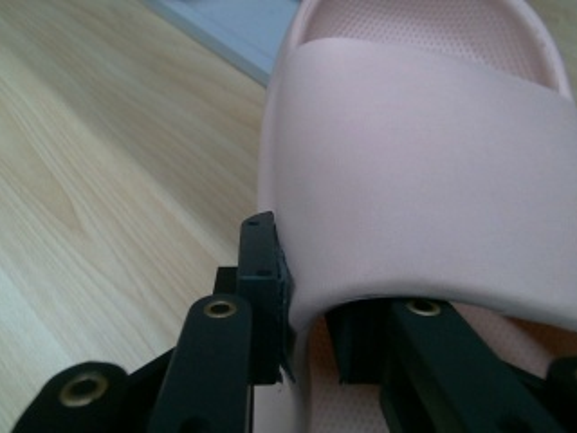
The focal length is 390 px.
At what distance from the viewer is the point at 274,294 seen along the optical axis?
7.6 centimetres

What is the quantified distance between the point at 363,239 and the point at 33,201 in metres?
0.188

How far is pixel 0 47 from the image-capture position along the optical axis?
0.236 m

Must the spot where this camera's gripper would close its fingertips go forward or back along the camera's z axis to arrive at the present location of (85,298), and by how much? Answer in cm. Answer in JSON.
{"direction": "forward", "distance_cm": 6.5}

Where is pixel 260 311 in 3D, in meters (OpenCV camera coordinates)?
(-0.006, 0.018, 0.076)

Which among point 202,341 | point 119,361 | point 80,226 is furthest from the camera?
point 80,226

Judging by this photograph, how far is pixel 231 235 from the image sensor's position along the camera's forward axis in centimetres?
19.4

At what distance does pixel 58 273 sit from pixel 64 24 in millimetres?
170

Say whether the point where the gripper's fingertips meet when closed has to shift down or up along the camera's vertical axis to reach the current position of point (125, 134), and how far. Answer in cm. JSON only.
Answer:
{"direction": "up", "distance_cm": 5.3}

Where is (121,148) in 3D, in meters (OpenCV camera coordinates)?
(-0.092, -0.037, 0.211)

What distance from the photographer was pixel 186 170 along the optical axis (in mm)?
207

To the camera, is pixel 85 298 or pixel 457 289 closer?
pixel 457 289

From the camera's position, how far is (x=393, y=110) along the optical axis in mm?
104

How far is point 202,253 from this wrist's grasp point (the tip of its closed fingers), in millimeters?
89

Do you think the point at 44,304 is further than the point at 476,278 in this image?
Yes

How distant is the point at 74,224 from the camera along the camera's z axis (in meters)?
0.192

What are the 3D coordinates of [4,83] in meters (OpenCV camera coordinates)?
(-0.172, -0.080, 0.225)

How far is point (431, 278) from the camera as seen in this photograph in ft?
0.248

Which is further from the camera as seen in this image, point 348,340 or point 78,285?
point 78,285

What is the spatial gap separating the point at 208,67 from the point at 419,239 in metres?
0.197

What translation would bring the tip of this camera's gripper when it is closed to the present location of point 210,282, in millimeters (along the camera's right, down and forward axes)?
(-39, 25, 71)

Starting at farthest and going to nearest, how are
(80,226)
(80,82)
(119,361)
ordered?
(80,82), (80,226), (119,361)

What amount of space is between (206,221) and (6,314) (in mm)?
102

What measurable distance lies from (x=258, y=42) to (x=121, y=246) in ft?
0.483

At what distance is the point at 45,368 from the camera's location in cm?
16.5

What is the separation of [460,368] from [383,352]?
0.070 feet

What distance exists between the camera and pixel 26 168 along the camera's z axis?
0.666 ft
